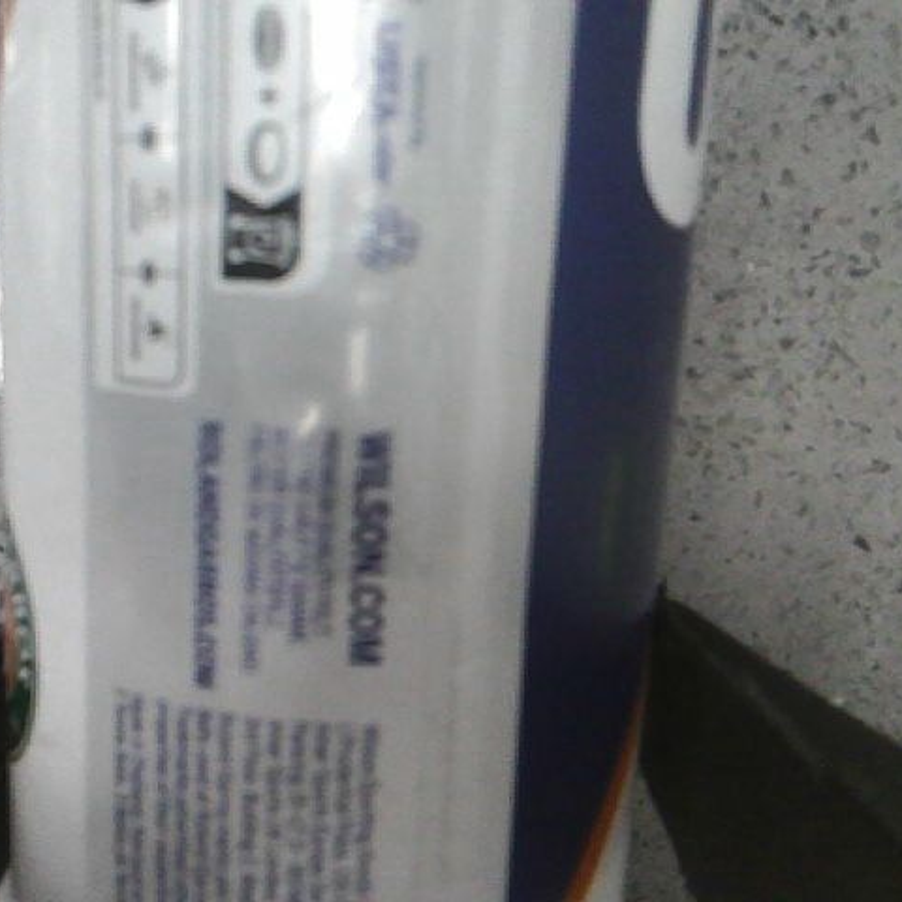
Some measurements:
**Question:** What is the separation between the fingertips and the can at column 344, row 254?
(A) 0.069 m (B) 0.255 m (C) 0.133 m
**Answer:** A

